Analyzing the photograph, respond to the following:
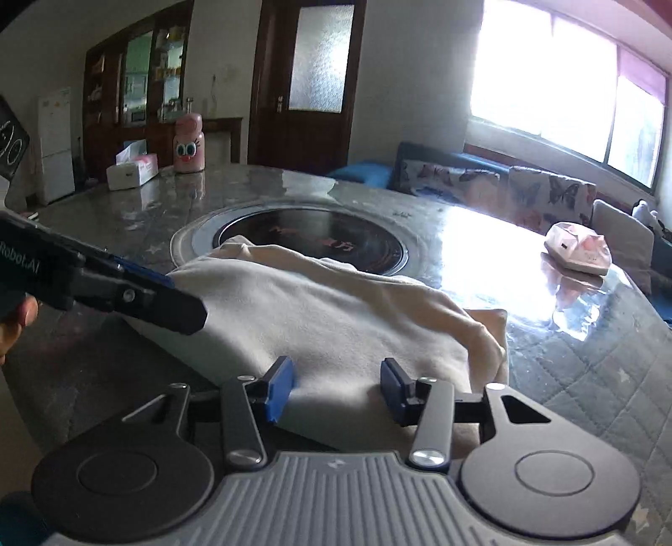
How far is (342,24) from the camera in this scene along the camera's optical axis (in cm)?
182.3

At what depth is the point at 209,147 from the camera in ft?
7.248

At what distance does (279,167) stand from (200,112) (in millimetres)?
921

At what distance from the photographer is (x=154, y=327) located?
0.185 m

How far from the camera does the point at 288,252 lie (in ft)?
0.900

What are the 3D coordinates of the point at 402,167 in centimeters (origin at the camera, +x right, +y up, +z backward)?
(40.6, 73.8, -175.9)

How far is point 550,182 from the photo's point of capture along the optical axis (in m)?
1.452

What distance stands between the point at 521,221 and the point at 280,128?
6.363ft

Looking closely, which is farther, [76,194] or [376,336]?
[76,194]

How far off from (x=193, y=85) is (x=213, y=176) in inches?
94.06

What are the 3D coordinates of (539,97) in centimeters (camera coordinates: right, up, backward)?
(175.0, 164.9, -186.4)

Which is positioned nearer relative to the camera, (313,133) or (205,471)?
(205,471)

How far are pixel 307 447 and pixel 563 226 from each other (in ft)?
1.718

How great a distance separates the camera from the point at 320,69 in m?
2.103

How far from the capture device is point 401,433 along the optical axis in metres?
0.124

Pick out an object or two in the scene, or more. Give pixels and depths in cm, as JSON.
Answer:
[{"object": "counter", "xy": [588, 357], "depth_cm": 22.1}]

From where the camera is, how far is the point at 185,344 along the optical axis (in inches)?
6.88
